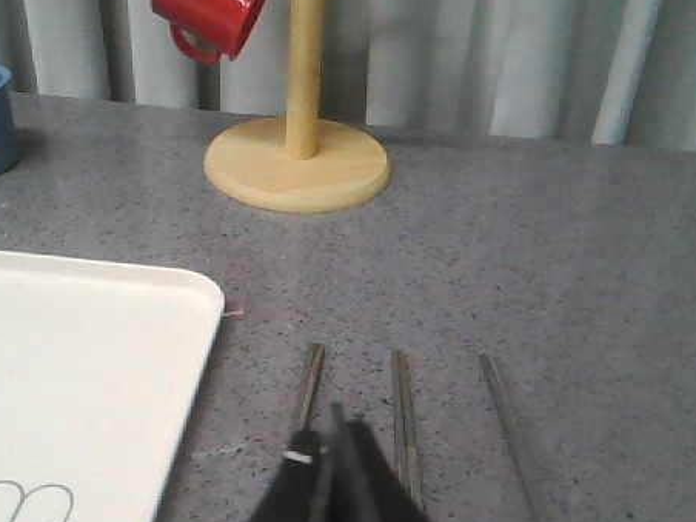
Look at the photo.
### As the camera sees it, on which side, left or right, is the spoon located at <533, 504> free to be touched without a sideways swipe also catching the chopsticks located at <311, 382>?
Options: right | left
right

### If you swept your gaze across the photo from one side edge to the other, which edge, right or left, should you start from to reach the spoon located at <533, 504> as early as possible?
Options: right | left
right

